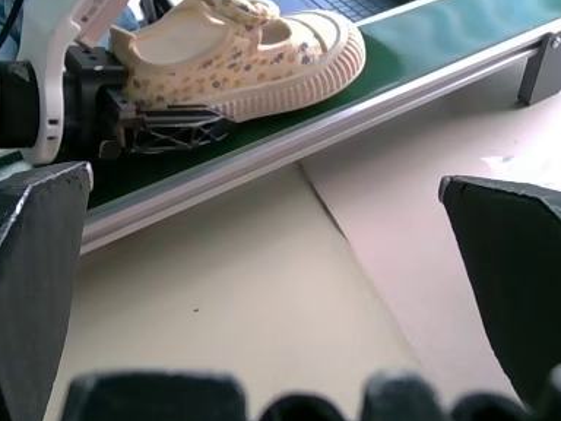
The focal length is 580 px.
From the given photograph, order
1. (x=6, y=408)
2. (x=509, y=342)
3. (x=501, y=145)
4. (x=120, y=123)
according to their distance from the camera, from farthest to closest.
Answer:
(x=501, y=145)
(x=120, y=123)
(x=509, y=342)
(x=6, y=408)

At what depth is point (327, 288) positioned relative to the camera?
0.354 m

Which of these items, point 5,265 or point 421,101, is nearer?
point 5,265

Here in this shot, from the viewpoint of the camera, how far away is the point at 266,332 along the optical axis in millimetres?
331

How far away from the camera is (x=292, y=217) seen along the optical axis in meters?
0.396

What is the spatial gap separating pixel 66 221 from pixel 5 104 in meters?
0.222

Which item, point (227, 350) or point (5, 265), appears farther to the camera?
point (227, 350)

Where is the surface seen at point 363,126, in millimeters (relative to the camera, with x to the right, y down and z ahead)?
(53, -55, 380)

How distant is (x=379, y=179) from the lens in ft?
1.383

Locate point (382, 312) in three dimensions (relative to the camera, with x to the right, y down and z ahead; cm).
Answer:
(5.7, 5.7, 34.2)

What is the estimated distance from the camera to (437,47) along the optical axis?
411mm

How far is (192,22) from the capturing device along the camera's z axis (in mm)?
328

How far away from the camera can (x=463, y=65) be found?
15.79 inches

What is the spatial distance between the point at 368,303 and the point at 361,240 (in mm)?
48

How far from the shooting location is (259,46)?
0.329 m

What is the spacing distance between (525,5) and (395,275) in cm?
25.2

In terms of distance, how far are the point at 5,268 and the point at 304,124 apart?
298 millimetres

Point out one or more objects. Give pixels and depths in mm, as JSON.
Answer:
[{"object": "green conveyor belt", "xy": [409, 43], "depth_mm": 414}]
